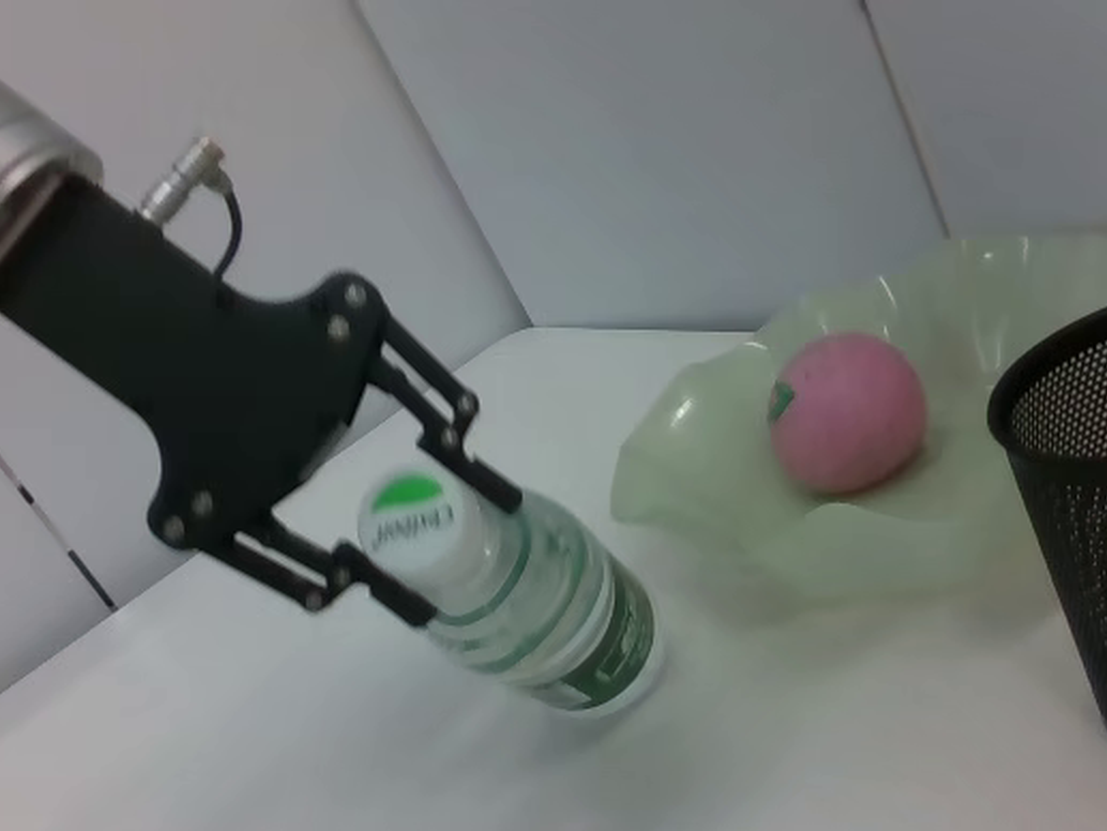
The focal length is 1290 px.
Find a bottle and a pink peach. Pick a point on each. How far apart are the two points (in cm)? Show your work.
Bottle: pixel (564, 622), depth ≈ 44.0 cm
Pink peach: pixel (846, 414), depth ≈ 51.2 cm
Offset across the image ≈ 13.6 cm
Depth offset = 51.2 − 44.0 = 7.2 cm
Total distance = √(offset across the image² + depth offset²) = √(13.6² + 7.2²) = 15.4 cm
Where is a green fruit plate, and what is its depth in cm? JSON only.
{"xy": [1003, 300], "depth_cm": 54.1}
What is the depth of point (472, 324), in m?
0.970
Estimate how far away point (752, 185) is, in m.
0.684
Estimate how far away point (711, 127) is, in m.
0.679
